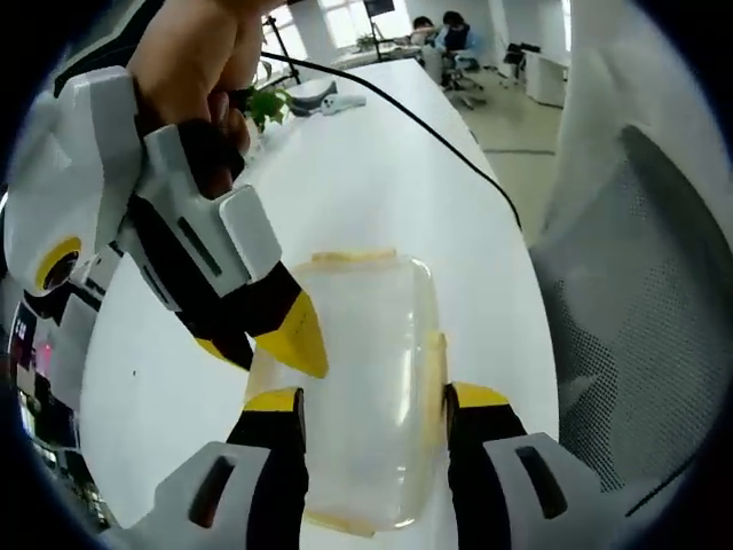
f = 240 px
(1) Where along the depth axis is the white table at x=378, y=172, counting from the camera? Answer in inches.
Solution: 13 inches
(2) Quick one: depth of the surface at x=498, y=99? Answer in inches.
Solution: 87 inches
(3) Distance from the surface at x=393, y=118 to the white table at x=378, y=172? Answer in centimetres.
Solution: 23 centimetres
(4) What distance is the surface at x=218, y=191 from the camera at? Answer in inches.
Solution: 3 inches
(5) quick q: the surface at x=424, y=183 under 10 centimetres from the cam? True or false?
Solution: False
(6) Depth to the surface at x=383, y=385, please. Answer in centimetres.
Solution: 18 centimetres
